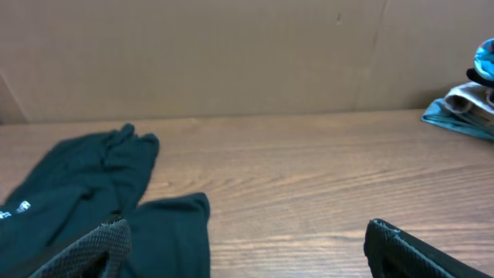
Do we move right or left to line up with the black garment at [85, 184]?
left

how much further does the gripper need to advance to be level with the black garment at [85, 184]
8.7 inches

